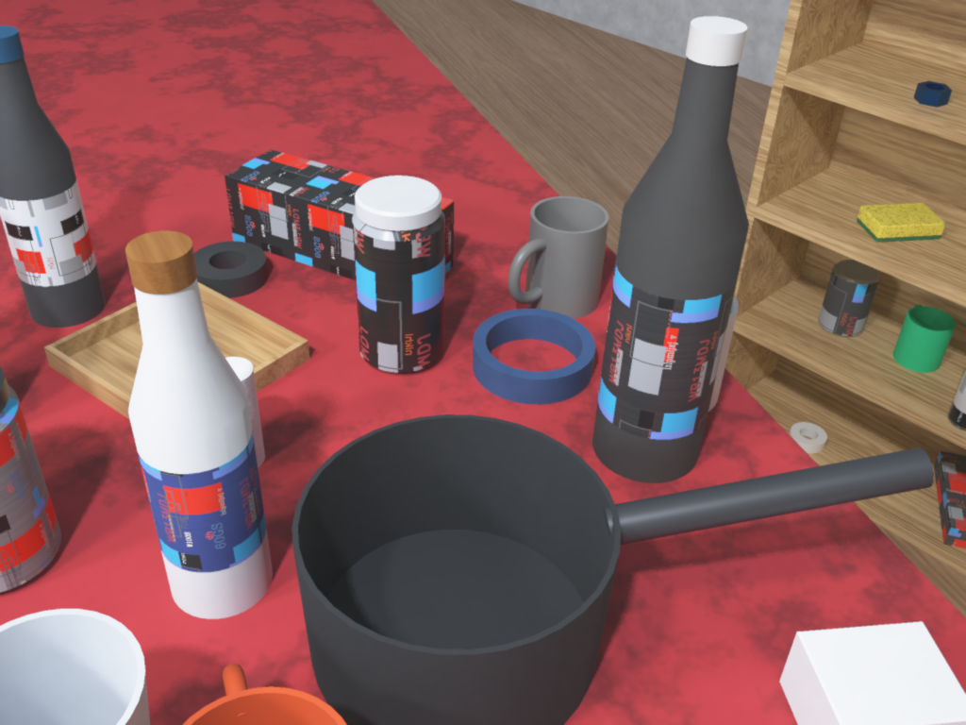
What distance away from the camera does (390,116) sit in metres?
1.170

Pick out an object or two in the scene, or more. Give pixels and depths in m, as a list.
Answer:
- jar (399, 273): 0.699 m

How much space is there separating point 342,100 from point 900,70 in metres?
0.818

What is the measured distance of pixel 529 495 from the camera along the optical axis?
590mm

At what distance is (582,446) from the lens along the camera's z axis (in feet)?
2.290

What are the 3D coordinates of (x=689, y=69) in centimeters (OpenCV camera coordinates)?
(11.3, -16.0, 53.0)

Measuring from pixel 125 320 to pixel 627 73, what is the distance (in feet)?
8.980

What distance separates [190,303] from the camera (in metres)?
0.462

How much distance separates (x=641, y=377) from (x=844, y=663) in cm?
20.7

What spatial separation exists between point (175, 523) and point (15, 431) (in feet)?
0.348

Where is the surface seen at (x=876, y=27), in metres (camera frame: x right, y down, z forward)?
(0.605, -0.514, 1.492)

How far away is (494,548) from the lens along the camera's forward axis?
0.611 metres

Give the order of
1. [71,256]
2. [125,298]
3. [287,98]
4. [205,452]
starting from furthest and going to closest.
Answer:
[287,98] > [125,298] > [71,256] > [205,452]

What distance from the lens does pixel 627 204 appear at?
23.15 inches

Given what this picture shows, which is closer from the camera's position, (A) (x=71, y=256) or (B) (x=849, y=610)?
(B) (x=849, y=610)

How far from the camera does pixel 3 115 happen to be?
702 millimetres

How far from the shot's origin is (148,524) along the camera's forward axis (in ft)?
2.047

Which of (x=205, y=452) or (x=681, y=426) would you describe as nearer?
(x=205, y=452)
